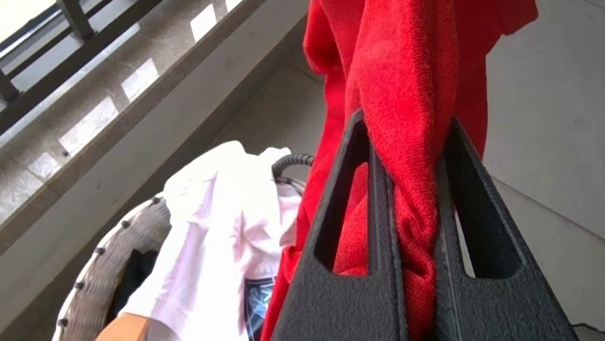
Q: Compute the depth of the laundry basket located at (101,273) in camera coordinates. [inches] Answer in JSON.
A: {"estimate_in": 24.9}
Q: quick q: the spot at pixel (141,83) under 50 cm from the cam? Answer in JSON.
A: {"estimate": false}
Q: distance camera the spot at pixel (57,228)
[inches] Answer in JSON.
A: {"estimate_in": 31.0}
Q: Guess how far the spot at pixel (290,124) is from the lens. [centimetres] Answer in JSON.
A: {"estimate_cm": 105.6}
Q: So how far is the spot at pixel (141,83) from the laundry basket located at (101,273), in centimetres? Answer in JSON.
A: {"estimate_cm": 31.5}
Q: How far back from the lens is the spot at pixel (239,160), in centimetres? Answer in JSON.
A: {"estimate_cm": 64.4}
